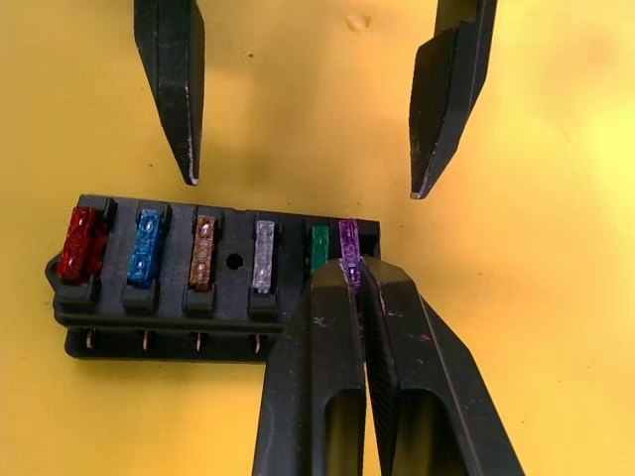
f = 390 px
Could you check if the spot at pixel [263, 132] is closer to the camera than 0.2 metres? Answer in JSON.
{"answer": true}
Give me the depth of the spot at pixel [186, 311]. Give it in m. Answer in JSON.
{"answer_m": 0.11}
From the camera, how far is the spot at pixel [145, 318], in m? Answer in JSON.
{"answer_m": 0.10}
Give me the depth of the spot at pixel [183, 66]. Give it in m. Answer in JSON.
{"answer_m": 0.10}
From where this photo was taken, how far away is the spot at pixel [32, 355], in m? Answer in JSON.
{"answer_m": 0.12}
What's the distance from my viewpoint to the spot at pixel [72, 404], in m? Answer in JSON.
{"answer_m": 0.11}
